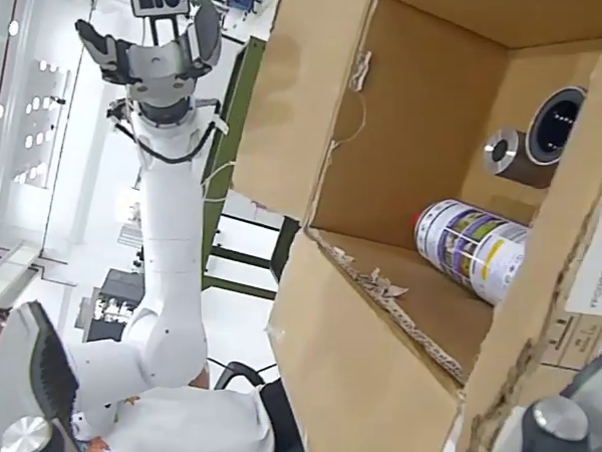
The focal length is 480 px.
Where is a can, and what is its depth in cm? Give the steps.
Position in the image: (475, 247)
Edge pixels: (450, 277), (485, 210)
Span in the image = sqrt((485 - 450)^2 + (277 - 210)^2) = 76 px
Actual span ≈ 6.0 cm
Depth = focal length * actual span / span in the image = 480 * 6.0 / 76 = 37.9 cm
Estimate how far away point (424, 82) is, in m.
0.457
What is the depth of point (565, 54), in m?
0.394
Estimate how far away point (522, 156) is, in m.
0.368
